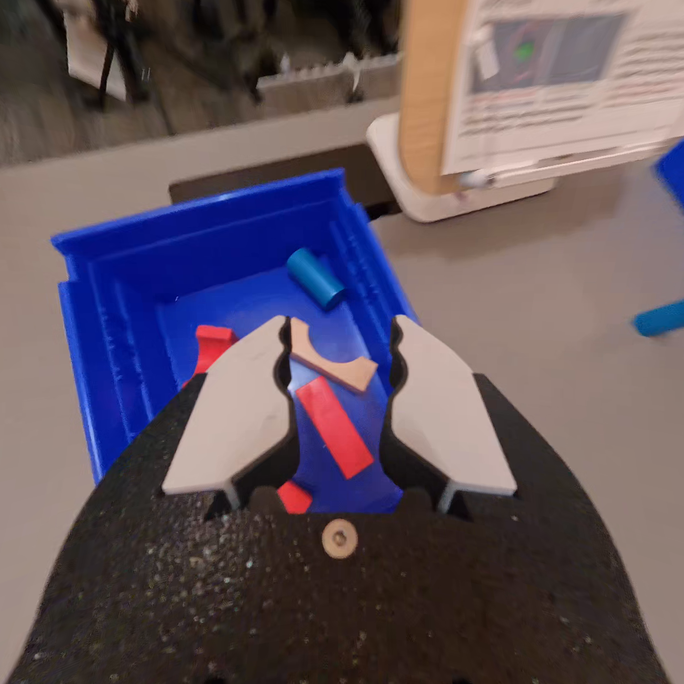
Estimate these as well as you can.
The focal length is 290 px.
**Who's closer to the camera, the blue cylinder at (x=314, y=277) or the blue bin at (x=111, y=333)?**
blue bin

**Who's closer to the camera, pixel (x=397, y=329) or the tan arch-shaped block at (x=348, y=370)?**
pixel (x=397, y=329)

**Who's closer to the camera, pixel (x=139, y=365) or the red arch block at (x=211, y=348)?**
pixel (x=139, y=365)

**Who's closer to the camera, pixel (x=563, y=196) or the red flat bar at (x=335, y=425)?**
red flat bar at (x=335, y=425)

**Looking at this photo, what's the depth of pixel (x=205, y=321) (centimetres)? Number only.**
28.7

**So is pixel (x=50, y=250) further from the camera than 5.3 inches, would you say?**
yes

